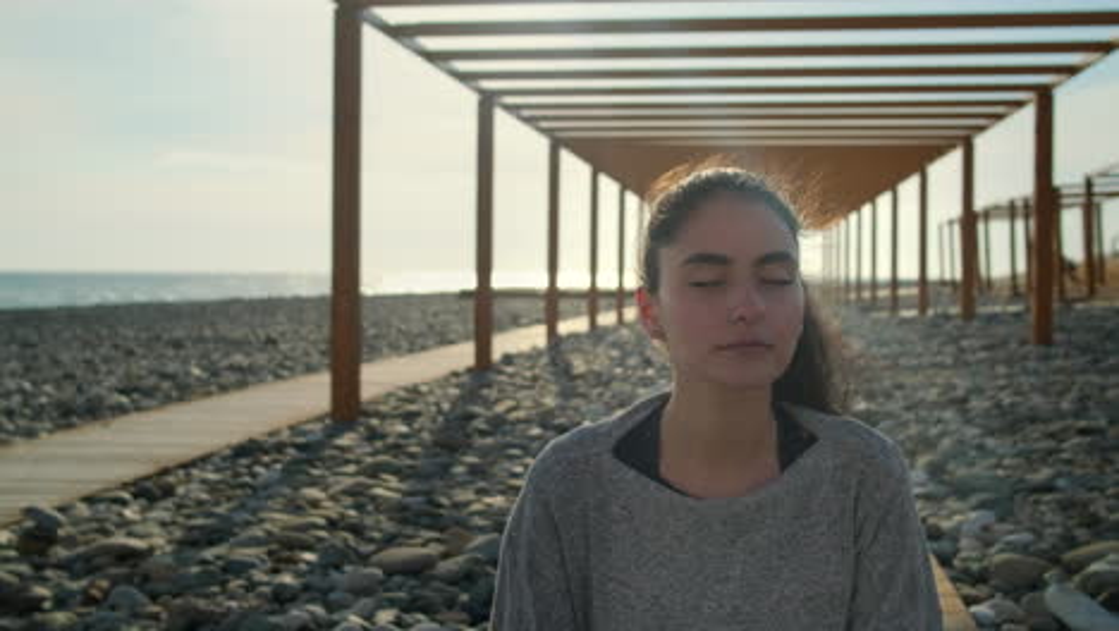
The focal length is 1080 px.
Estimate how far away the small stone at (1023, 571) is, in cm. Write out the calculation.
Endpoints: (987, 567), (1044, 578)
Physical size: about 19.8 cm
Apparent size = sqrt((1044 - 987)^2 + (578 - 567)^2) = 58 px
Distance = focal length * physical size / apparent size = 1080 * 19.8 / 58 = 368.7 cm
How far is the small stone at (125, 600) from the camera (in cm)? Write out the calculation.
Endpoints: (107, 595), (151, 603)
Physical size: about 14.0 cm
Apparent size = sqrt((151 - 107)^2 + (603 - 595)^2) = 45 px
Distance = focal length * physical size / apparent size = 1080 * 14.0 / 45 = 336.0 cm
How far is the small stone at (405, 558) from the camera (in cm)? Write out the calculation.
Endpoints: (369, 560), (438, 560)
Physical size: about 24.4 cm
Apparent size = 438 - 369 = 69 px
Distance = focal length * physical size / apparent size = 1080 * 24.4 / 69 = 381.9 cm
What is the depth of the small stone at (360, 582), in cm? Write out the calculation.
Endpoints: (338, 580), (383, 580)
Physical size: about 15.0 cm
Apparent size = 383 - 338 = 45 px
Distance = focal length * physical size / apparent size = 1080 * 15.0 / 45 = 360.0 cm
